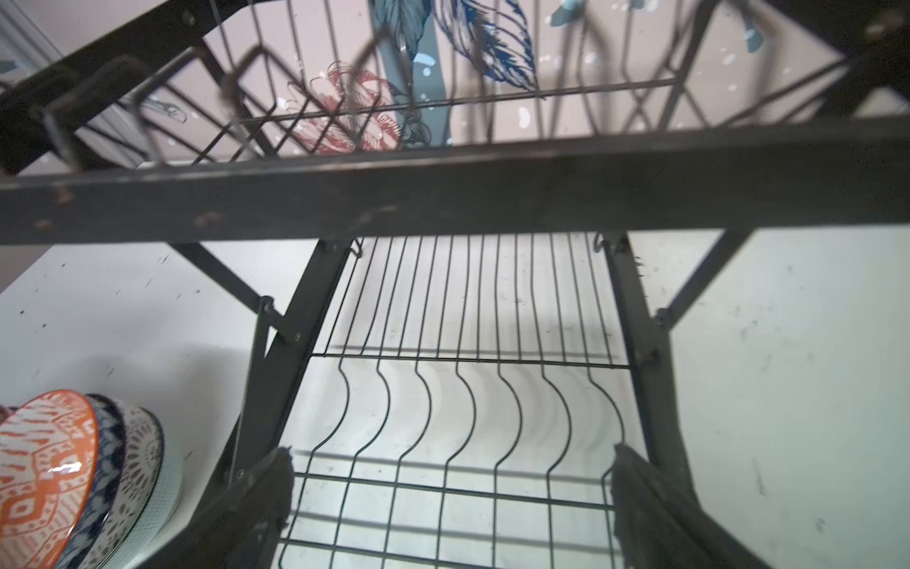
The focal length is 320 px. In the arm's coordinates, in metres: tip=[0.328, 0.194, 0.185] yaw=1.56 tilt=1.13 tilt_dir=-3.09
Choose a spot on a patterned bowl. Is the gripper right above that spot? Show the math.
Patterned bowl: at (143, 433)
Going straight down, the gripper lands at: (481, 512)
Gap right in the picture: about -0.228 m
Gap up in the picture: about 0.039 m
Picture right, in the arm's axes = (cos(yaw), sin(yaw)) = (cos(1.56), sin(1.56)) = (0.011, 1.000)
Picture up, in the arm's axes = (-sin(yaw), cos(yaw)) = (-1.000, 0.011)
Move = gap right * picture right + gap up * picture up = -0.228 * (0.011, 1.000) + 0.039 * (-1.000, 0.011) = (-0.042, -0.228) m
New position = tip + move = (0.328, 0.194) + (-0.042, -0.228) = (0.286, -0.034) m
Distance to move = sqrt((-0.042)^2 + (-0.228)^2) = 0.232 m
Lined up (within 0.02 m)? 0.232 >= 0.02, so no
